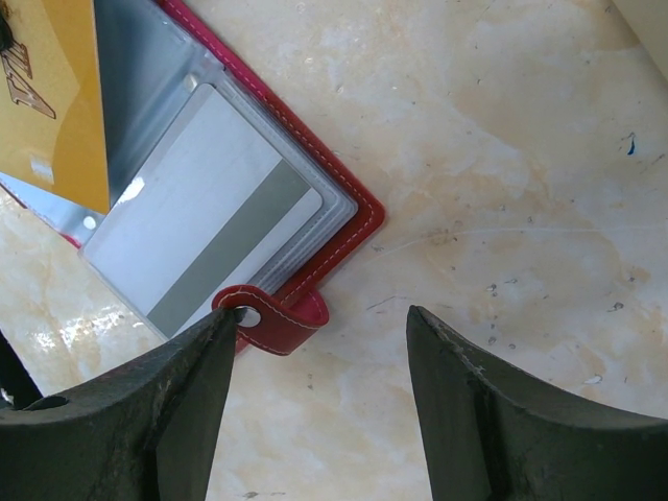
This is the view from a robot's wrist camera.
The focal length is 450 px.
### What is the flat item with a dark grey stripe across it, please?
A white card

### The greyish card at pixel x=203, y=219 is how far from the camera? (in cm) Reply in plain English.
The camera is 16cm from the greyish card at pixel x=203, y=219.

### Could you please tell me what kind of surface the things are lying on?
A beige, marble-patterned surface

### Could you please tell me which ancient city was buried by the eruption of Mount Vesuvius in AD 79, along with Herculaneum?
The Roman city of Pompeii was buried by that eruption.

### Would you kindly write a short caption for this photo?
Gripper reaching for a red card holder

